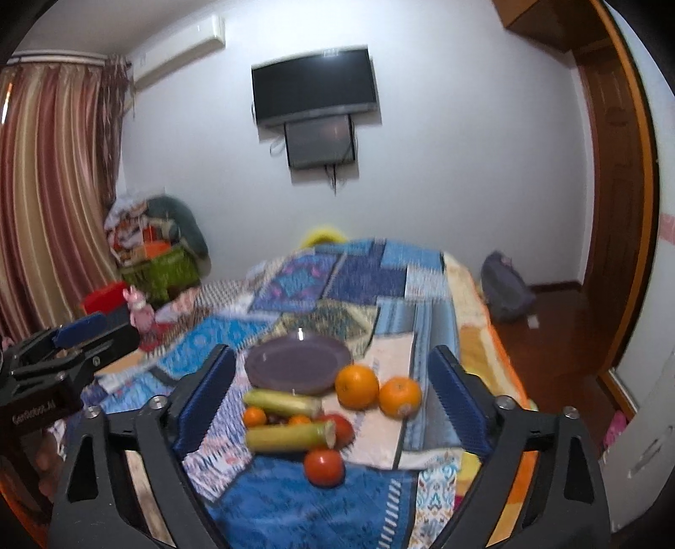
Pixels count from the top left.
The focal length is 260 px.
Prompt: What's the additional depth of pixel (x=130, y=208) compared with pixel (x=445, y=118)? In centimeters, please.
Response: 32

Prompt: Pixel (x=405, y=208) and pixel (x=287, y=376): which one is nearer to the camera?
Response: pixel (x=287, y=376)

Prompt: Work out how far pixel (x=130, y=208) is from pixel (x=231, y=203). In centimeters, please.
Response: 91

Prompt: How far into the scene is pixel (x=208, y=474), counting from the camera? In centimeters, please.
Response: 22

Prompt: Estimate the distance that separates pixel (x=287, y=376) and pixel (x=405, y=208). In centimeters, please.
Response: 134

